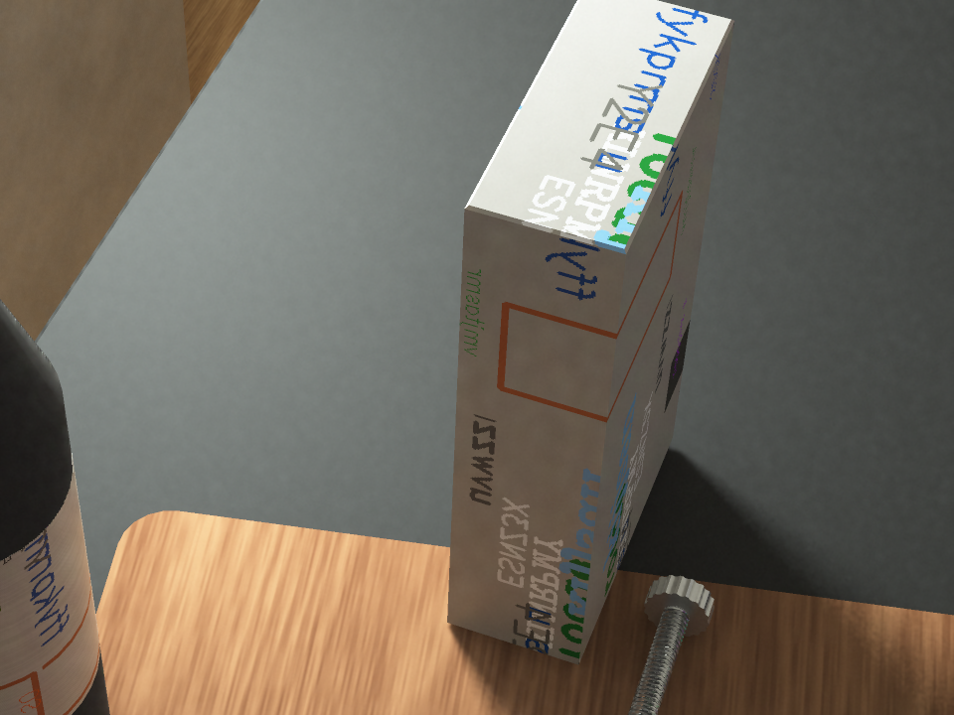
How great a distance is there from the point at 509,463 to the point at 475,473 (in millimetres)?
12

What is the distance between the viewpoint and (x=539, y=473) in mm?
604

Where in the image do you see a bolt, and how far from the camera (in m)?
(673, 621), 0.654 m

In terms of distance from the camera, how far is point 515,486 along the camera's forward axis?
2.005ft

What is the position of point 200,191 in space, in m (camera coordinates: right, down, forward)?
(-0.093, -0.056, 0.786)

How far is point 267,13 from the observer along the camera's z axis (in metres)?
0.850

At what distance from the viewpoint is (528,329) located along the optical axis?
56.6cm

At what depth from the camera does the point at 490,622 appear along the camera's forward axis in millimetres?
659

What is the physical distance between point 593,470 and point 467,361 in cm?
4.4

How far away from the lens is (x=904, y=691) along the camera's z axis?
657 millimetres

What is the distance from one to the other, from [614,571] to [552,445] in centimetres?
9.2

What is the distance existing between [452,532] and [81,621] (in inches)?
4.27

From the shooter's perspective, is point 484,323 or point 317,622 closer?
point 484,323

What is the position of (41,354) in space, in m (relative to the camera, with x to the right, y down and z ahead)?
(-0.100, -0.001, 0.535)

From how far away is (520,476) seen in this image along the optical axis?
1.993 feet

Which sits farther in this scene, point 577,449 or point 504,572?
point 504,572

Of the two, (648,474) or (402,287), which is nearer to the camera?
(648,474)

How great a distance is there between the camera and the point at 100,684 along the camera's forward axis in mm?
612
